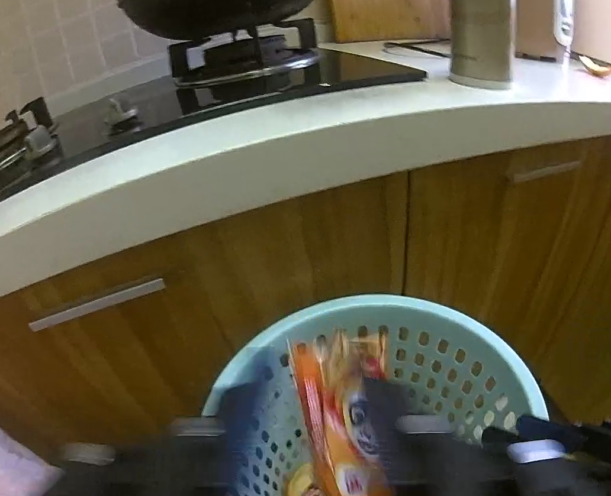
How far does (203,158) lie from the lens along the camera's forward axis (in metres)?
0.231

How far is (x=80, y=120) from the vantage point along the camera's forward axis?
0.440 metres

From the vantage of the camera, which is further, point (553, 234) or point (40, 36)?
point (40, 36)

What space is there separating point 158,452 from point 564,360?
36.84 inches

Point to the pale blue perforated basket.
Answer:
(437, 343)

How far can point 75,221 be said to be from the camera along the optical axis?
0.222 meters

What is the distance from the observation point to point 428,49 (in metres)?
0.530

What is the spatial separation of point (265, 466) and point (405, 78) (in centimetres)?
42.2

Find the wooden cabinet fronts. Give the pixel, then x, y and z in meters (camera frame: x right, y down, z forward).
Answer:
[289,243], at (-0.014, -0.004, 0.317)

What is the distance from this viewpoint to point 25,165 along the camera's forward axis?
0.314 metres

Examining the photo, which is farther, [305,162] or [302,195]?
[302,195]

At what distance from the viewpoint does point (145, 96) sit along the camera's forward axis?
0.461 m

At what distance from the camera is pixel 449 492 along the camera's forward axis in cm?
5.5

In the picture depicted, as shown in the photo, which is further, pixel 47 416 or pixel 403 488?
pixel 47 416

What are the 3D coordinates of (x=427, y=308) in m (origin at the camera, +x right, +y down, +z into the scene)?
(0.113, 0.056, 0.321)

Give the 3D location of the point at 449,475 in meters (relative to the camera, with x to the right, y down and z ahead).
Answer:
(0.030, 0.047, 0.060)

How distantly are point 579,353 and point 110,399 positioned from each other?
90.5 centimetres

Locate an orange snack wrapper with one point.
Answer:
(349, 444)

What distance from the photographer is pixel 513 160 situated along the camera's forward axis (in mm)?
343

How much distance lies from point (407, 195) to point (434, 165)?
39 millimetres
